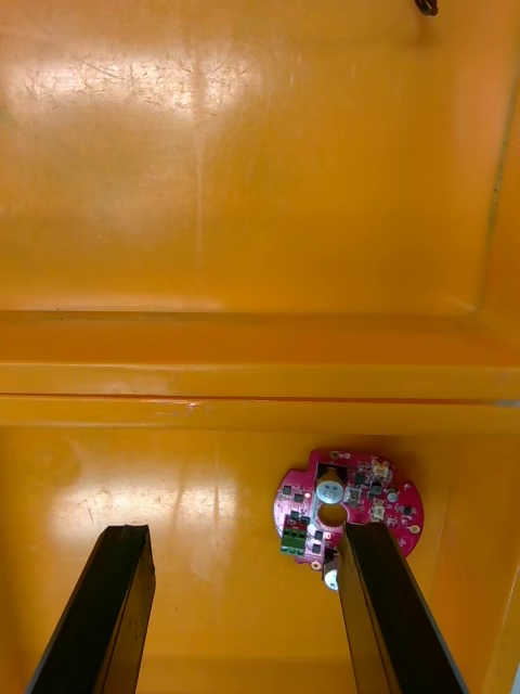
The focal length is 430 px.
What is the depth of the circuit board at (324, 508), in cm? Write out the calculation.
Actual size ~ 9.0 cm
Endpoints: (274, 516), (418, 494)
Size in the image = sqrt((418 - 274)**2 + (516 - 494)**2) = 146 px
Distance = focal length * actual size / size in the image = 430 * 9.0 / 146 = 26.5 cm
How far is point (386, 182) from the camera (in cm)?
21.4
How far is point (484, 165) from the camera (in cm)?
21.1
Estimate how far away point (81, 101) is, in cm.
20.5
